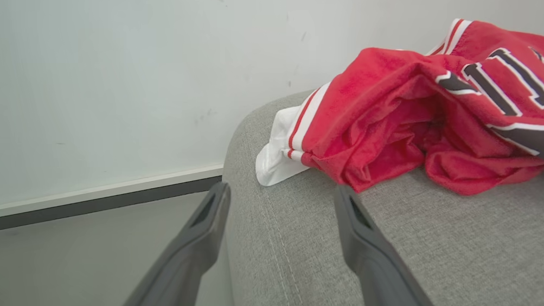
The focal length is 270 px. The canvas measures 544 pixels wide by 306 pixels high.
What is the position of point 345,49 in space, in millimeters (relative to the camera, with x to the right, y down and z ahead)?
(155, -220, 571)

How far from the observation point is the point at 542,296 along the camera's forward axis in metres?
0.102

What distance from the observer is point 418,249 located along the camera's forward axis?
135 millimetres

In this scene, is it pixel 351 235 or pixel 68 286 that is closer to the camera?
pixel 351 235

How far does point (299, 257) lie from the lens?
161 mm

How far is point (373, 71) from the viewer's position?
185mm

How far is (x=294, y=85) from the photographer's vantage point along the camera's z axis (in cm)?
59.3

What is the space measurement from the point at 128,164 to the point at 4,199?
281 mm

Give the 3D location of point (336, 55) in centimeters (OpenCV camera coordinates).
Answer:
(13.6, -20.7, 57.4)

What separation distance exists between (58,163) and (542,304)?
740 mm

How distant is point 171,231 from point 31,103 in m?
0.353

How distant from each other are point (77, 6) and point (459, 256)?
583mm

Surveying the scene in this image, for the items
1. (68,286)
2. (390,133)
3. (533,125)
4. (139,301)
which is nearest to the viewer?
(139,301)

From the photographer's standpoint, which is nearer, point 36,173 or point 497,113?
point 497,113

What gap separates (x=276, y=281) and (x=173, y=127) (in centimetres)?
49.3

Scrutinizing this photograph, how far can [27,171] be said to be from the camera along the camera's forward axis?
56.3 cm

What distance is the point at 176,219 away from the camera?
0.617 meters

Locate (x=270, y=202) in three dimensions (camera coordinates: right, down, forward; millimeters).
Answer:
(-1, 39, 207)

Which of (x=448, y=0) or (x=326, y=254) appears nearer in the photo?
(x=326, y=254)

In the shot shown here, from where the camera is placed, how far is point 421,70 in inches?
5.38

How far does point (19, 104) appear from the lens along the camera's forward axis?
0.492m

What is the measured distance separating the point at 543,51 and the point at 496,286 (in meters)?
0.172

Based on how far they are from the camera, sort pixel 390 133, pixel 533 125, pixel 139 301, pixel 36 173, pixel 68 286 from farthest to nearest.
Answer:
pixel 36 173
pixel 68 286
pixel 390 133
pixel 533 125
pixel 139 301
